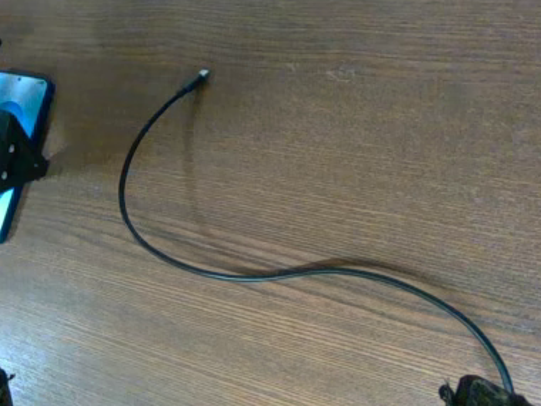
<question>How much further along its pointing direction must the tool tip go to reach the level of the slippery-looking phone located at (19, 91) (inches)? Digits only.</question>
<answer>14.8</answer>
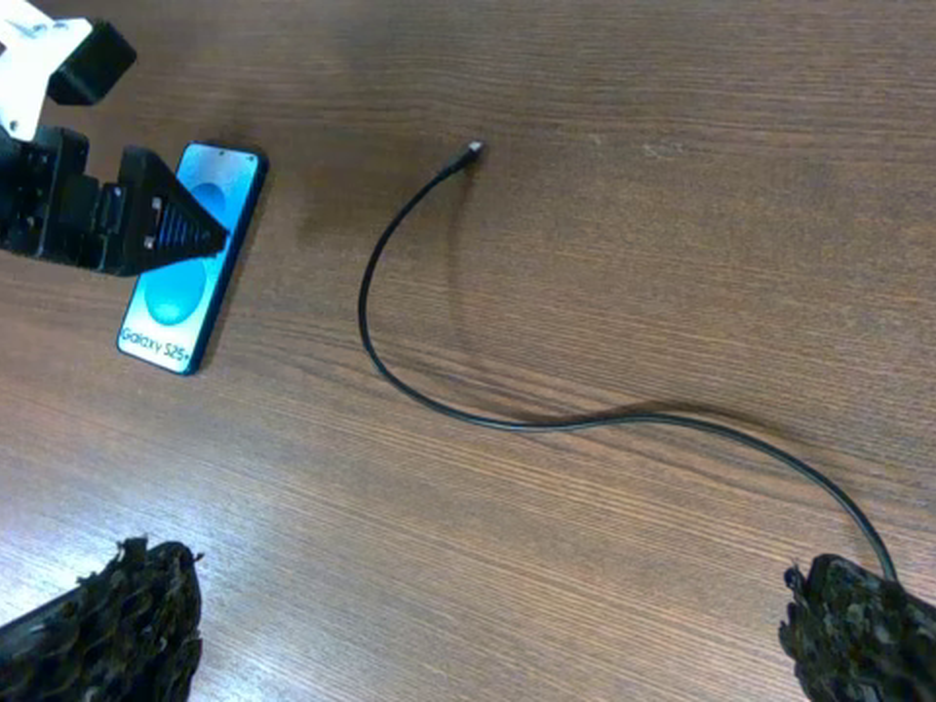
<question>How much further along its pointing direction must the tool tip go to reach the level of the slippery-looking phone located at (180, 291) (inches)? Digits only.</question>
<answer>13.2</answer>
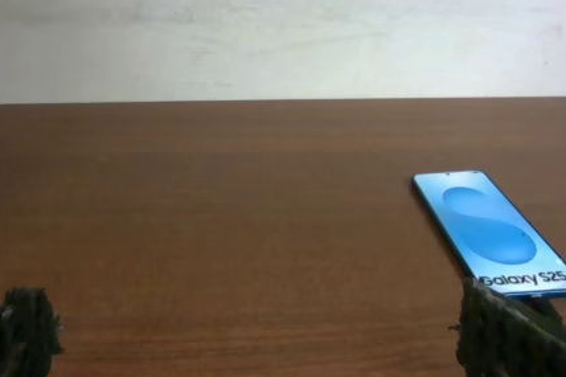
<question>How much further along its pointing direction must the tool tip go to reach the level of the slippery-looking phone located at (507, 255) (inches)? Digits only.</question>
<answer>7.8</answer>
